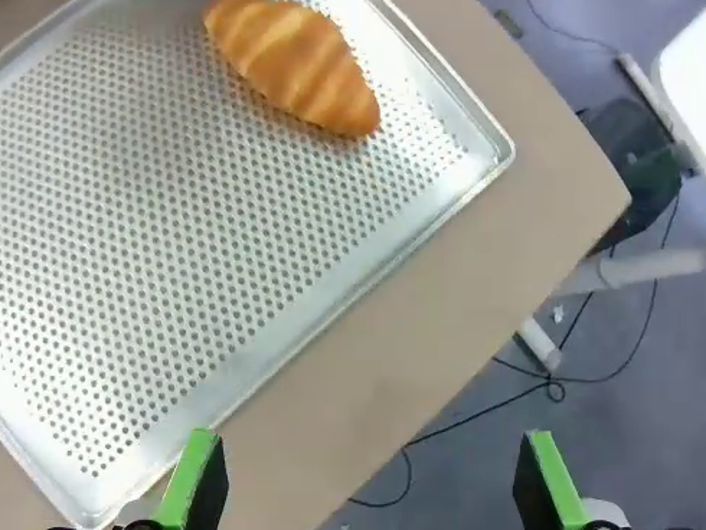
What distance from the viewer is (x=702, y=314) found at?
1510 millimetres

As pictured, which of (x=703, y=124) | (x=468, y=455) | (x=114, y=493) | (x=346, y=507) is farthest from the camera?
(x=468, y=455)

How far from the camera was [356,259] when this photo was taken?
344 millimetres

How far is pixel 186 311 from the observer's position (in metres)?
0.316

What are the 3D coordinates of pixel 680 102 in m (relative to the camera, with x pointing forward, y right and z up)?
(0.451, 0.338, 0.174)

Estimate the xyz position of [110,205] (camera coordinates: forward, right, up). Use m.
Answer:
(0.313, -0.157, 0.040)

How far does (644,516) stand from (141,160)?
172.8 centimetres

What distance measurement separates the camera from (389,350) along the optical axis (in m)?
0.342

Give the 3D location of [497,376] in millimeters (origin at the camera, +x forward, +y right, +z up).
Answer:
(1311, 379, -291)

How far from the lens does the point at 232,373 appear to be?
1.031ft

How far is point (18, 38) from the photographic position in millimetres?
310

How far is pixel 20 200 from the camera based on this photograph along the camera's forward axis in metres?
0.299

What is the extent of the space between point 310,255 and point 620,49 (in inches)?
70.15

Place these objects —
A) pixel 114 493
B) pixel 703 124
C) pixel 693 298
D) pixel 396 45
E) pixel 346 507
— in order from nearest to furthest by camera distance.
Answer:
pixel 114 493, pixel 396 45, pixel 703 124, pixel 346 507, pixel 693 298

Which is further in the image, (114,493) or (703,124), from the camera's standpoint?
(703,124)

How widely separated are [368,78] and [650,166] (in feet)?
2.605

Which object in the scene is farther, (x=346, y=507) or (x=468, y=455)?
(x=468, y=455)

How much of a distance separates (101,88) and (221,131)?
94mm

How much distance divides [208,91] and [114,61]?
75 mm

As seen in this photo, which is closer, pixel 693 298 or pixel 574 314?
pixel 574 314

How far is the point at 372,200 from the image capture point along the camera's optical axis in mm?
352

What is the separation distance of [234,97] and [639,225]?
927mm

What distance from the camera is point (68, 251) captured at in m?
0.302
